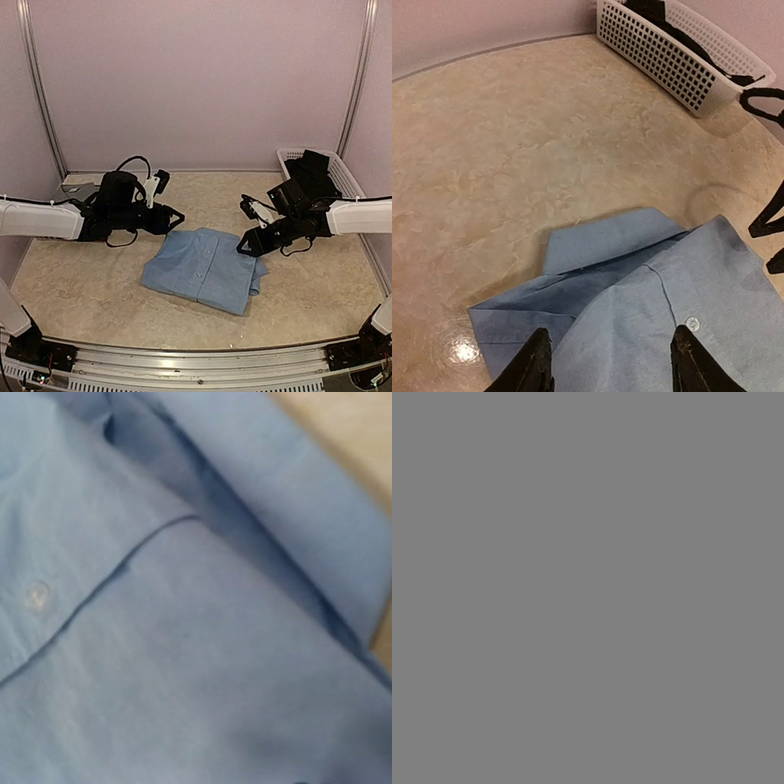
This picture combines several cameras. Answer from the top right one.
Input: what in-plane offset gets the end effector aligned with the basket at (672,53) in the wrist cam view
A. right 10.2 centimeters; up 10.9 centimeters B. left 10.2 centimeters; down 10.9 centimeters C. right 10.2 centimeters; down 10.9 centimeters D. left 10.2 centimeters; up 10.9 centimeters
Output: A. right 10.2 centimeters; up 10.9 centimeters
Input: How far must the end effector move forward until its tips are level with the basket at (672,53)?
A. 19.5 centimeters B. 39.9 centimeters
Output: B. 39.9 centimeters
